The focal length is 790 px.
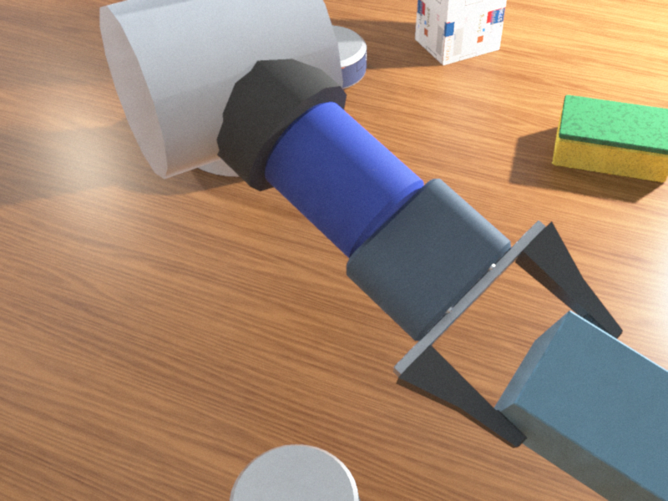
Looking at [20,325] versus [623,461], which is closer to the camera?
[623,461]

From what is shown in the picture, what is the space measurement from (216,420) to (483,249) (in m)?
0.233

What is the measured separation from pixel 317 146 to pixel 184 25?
0.099 m

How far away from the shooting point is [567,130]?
0.717 m

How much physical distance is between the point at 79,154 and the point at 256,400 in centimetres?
34.3

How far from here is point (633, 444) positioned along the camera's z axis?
380mm

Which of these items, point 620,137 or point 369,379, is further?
point 620,137

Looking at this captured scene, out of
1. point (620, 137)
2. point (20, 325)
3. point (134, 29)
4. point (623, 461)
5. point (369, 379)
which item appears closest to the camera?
point (623, 461)

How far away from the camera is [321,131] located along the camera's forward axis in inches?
17.43

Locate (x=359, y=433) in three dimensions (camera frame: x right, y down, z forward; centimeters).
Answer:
(1.7, 12.5, 54.1)

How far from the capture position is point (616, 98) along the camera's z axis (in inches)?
32.16

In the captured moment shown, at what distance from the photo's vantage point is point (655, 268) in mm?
645

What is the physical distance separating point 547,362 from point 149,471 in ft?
0.913

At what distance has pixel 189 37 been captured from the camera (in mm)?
433

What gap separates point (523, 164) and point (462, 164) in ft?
0.190

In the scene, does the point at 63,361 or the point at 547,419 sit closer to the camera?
the point at 547,419

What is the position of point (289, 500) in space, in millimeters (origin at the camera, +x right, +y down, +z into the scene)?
(-21, 116, 368)

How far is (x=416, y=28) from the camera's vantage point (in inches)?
35.25

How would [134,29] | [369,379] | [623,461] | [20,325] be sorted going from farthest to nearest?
[20,325]
[369,379]
[134,29]
[623,461]

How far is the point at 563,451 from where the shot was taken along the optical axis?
0.410 m

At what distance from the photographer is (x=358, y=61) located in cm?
82.2

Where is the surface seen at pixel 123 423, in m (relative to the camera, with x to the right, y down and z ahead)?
(-0.147, 0.120, 0.550)

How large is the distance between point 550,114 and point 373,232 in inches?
16.85
